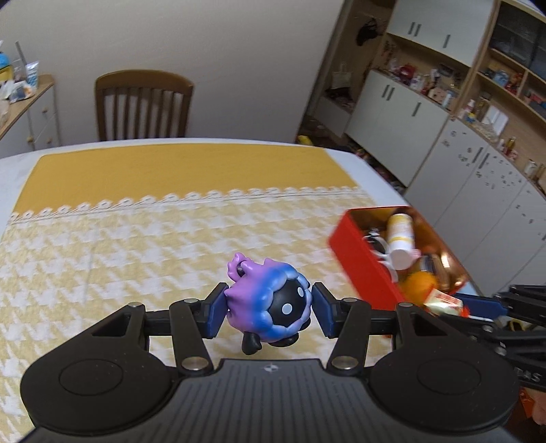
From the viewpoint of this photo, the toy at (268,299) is 4.7 inches away.
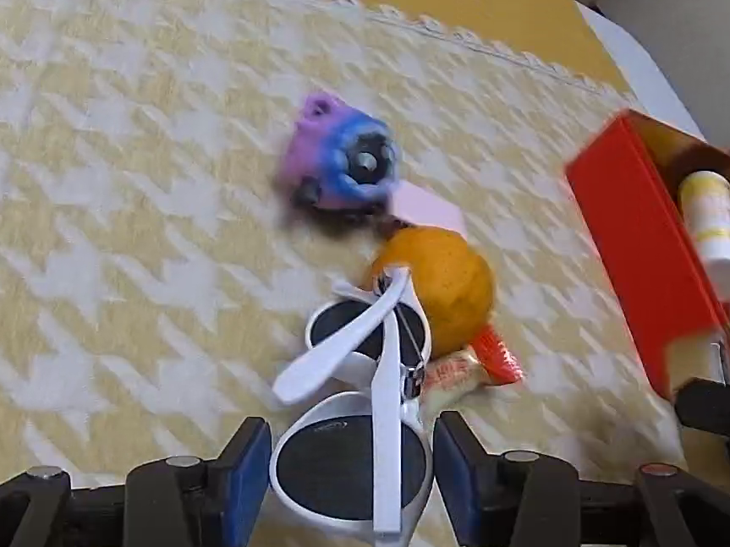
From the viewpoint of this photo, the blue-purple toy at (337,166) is 10.2 inches away.
